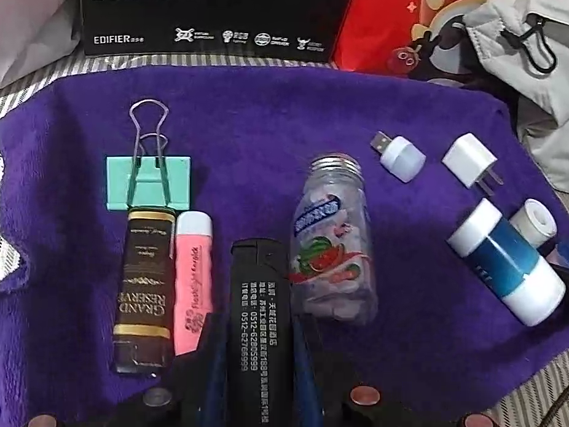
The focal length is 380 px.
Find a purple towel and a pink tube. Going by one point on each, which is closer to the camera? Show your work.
Purple towel: at (265, 109), depth ≈ 22.8 cm
Pink tube: at (192, 272), depth ≈ 15.6 cm
Compare the depths: 15.6 < 22.8
Closer to the camera: pink tube
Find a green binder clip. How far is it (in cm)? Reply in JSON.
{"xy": [149, 177], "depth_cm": 17.6}
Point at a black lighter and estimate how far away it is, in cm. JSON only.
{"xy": [257, 343], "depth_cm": 11.3}
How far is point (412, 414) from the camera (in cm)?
7.0
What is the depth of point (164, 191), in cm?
17.9
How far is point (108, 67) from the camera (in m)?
0.26
